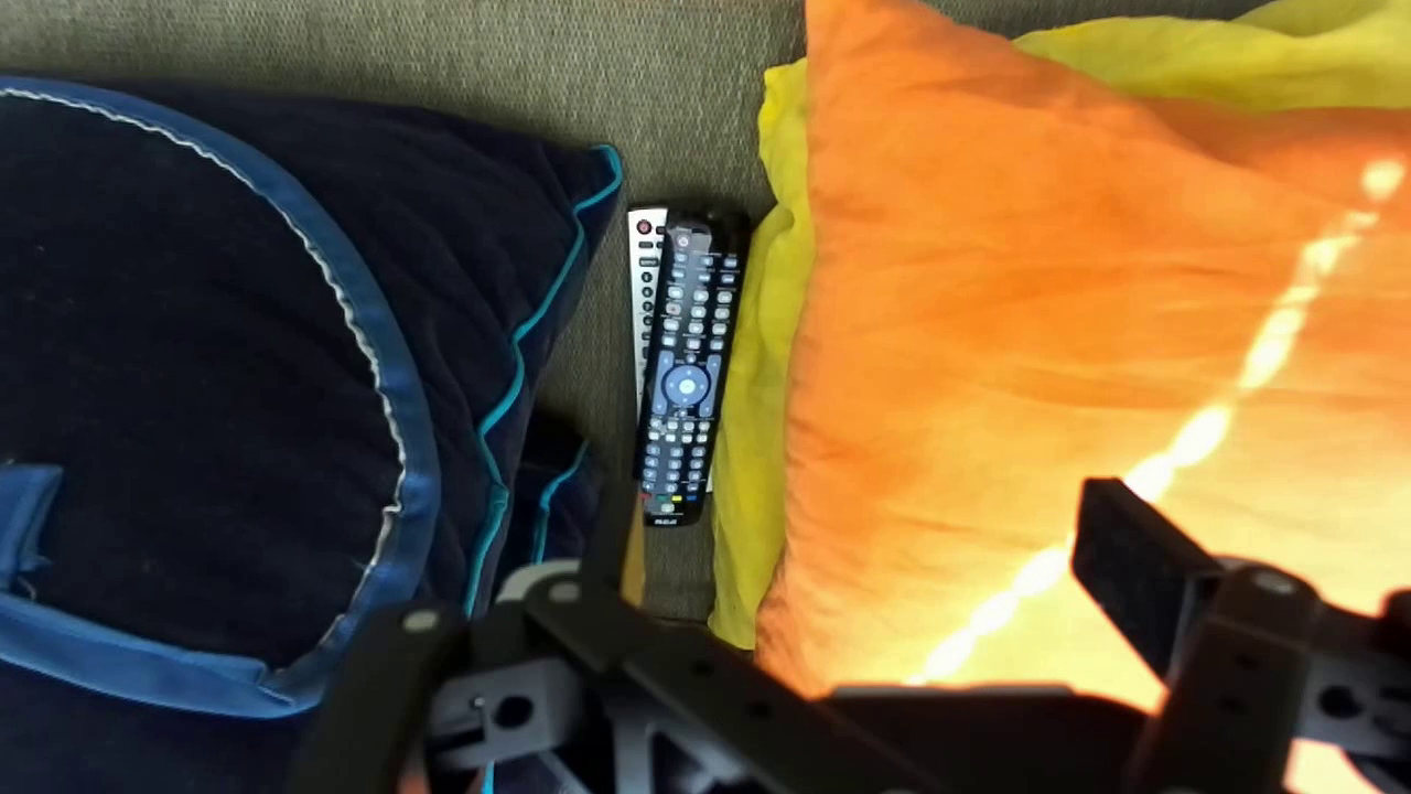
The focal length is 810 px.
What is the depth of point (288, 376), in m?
0.264
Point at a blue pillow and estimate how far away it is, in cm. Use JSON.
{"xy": [295, 263], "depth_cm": 29.0}
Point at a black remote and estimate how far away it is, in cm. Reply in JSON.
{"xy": [708, 233], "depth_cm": 44.1}
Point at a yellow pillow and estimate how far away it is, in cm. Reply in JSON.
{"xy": [1310, 53], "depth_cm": 31.1}
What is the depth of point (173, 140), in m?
0.308
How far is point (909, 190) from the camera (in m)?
0.297
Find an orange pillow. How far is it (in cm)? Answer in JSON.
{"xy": [1109, 301], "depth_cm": 27.9}
